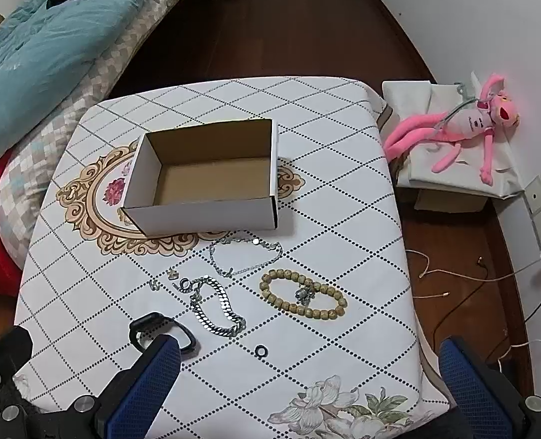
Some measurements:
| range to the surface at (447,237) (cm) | 81.0 |
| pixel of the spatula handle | not in frame |
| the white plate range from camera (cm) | no white plate visible |
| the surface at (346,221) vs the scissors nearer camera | not in this picture |
